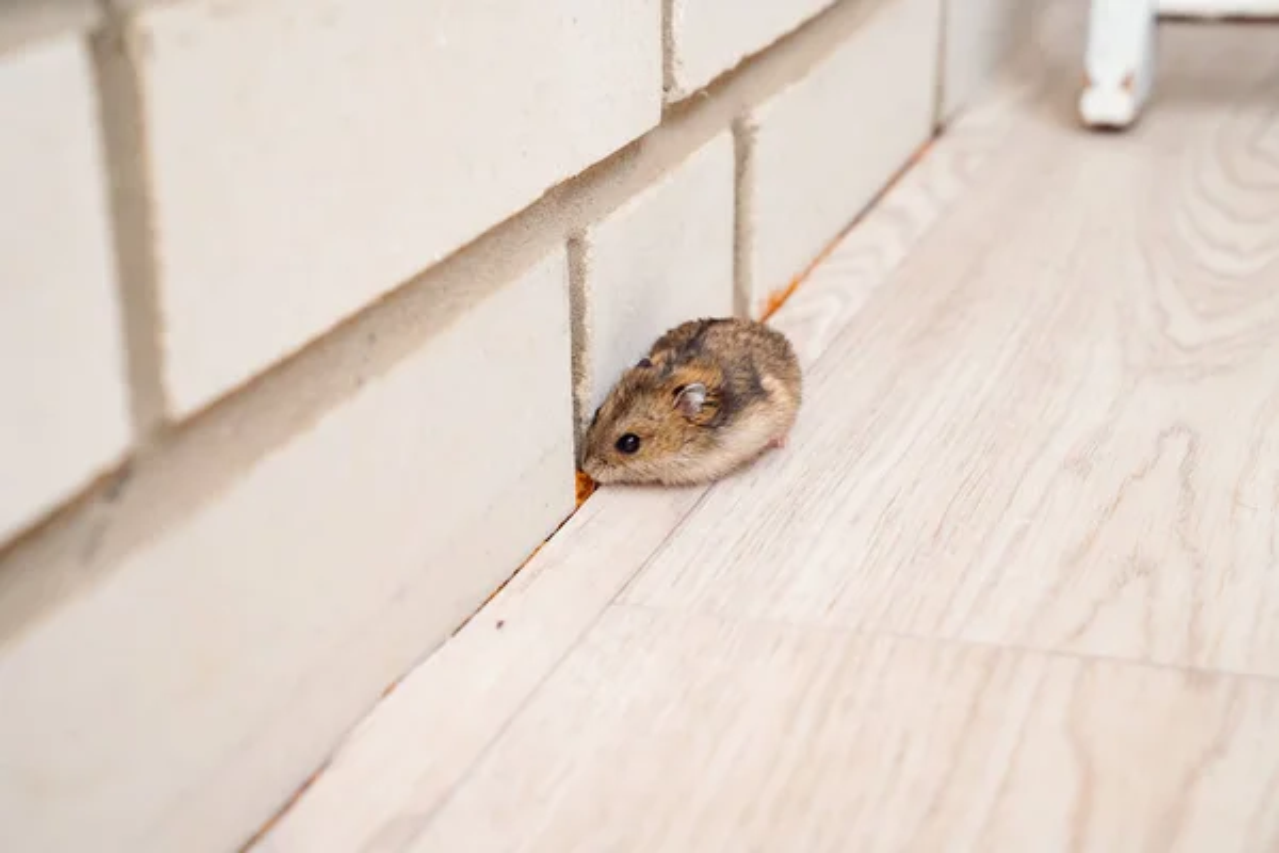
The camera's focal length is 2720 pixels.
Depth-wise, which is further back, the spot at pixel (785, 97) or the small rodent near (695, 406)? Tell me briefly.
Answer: The spot at pixel (785, 97).
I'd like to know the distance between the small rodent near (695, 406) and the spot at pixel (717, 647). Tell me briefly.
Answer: Roughly 12.3cm.
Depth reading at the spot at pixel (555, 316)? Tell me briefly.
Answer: Depth: 74.6cm.
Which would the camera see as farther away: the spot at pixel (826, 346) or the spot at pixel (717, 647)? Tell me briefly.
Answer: It would be the spot at pixel (826, 346).
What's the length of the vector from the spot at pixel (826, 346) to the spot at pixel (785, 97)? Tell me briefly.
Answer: About 9.0cm, straight-line.
